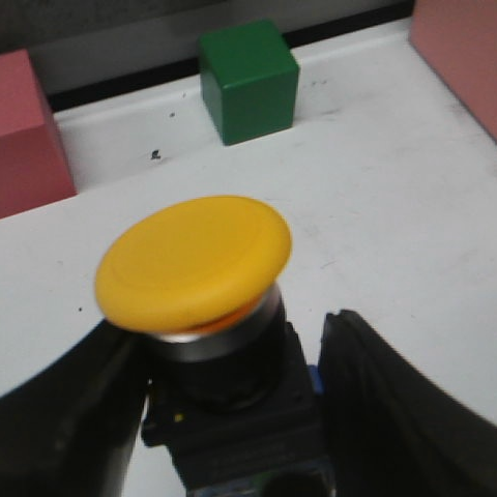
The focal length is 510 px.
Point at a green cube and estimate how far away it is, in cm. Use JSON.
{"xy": [249, 67], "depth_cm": 29.5}
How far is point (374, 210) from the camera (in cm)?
30.0
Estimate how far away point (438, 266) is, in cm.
27.9
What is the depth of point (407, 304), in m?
0.27
